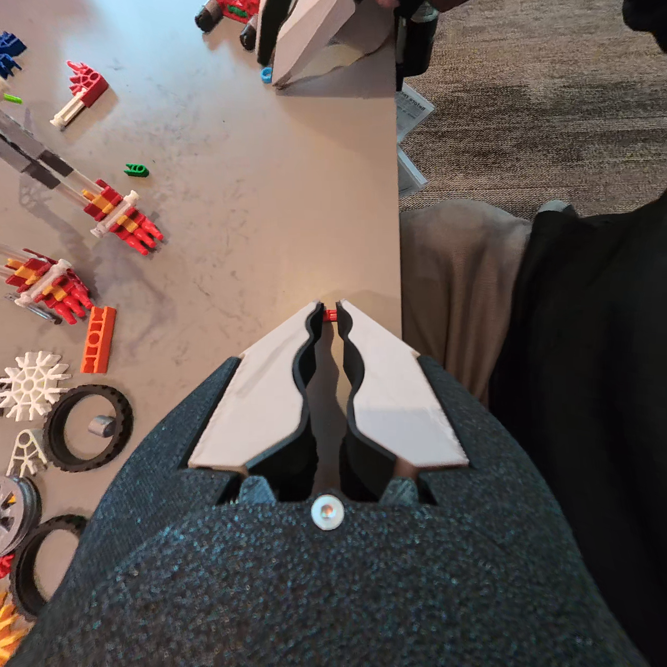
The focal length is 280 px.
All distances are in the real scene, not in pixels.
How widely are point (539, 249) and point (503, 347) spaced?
0.081 m

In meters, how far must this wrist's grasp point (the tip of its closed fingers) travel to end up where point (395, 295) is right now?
0.034

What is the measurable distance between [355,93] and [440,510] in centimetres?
22.6

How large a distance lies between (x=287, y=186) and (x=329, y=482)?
168 mm

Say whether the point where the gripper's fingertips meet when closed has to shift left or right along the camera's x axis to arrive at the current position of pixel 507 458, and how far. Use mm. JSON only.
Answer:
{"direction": "right", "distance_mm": 40}

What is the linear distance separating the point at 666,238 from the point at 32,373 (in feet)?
1.126

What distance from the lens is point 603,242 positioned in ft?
0.586

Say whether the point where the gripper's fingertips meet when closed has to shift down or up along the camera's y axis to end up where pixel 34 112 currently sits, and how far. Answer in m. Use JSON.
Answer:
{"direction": "up", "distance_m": 0.142}

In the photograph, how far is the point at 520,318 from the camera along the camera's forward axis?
8.19 inches

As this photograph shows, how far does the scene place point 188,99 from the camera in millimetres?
190

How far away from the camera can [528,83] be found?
98.8cm

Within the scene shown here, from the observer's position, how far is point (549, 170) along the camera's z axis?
925 mm

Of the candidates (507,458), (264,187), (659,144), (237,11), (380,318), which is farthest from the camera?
(659,144)

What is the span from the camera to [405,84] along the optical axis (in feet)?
3.285

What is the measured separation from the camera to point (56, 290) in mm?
158

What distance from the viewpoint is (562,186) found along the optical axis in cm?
91.2

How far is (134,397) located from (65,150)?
0.588ft

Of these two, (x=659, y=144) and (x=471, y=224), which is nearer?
(x=471, y=224)

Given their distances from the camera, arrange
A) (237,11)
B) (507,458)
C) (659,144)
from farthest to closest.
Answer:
1. (659,144)
2. (237,11)
3. (507,458)

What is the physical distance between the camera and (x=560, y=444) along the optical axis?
14.8 centimetres

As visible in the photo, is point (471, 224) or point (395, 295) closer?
point (395, 295)

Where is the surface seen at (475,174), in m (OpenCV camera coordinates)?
(0.478, -0.534, 0.941)

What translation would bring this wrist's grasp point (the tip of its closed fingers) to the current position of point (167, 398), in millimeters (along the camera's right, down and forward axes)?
(-90, 51, 0)

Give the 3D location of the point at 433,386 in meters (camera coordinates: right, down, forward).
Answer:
(0.030, 0.016, 0.084)

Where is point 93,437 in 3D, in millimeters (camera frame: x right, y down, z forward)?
(-129, 56, 151)

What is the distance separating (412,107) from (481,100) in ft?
0.795

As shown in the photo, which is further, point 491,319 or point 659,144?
point 659,144
